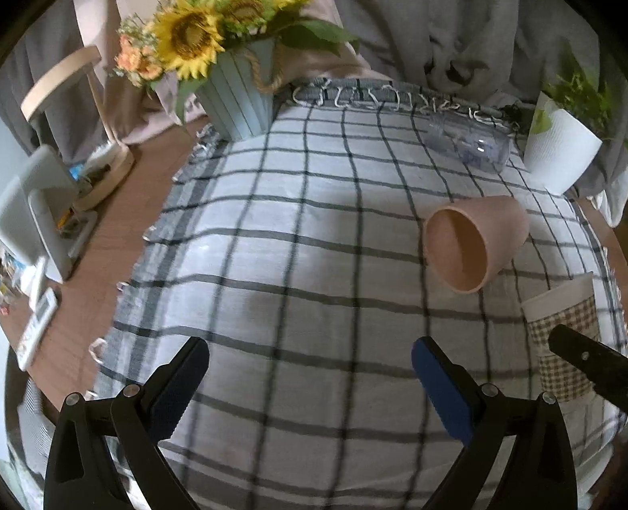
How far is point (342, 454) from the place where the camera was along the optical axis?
131 mm

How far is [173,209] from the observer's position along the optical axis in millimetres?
276

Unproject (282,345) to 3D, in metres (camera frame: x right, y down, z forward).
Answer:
(-0.025, 0.070, 0.181)

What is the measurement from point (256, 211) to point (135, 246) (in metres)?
0.169

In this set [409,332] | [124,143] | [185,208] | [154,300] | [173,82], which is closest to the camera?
[409,332]

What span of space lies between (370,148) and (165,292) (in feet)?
1.020

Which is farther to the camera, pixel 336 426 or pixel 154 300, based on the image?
pixel 154 300

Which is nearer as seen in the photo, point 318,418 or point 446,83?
point 318,418

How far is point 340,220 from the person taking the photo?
0.801 ft

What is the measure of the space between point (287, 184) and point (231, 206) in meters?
0.070

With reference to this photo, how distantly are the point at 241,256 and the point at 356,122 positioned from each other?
0.970ft

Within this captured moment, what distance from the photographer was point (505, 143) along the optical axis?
24.6 centimetres

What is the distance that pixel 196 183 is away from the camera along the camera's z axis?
30.1 centimetres

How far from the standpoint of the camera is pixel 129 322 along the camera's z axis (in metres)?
0.195

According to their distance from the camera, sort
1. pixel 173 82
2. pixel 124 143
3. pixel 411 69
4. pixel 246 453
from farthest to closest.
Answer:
1. pixel 124 143
2. pixel 173 82
3. pixel 411 69
4. pixel 246 453

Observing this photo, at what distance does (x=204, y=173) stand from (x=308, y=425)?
0.327 meters

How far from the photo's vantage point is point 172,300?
0.206 metres

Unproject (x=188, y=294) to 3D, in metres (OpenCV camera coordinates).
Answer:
(-0.118, 0.037, 0.209)

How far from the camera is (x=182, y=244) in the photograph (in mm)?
242

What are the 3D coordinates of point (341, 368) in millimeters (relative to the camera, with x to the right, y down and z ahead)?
(21, 84, 168)

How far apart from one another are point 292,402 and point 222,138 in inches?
15.72

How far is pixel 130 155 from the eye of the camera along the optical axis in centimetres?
37.1
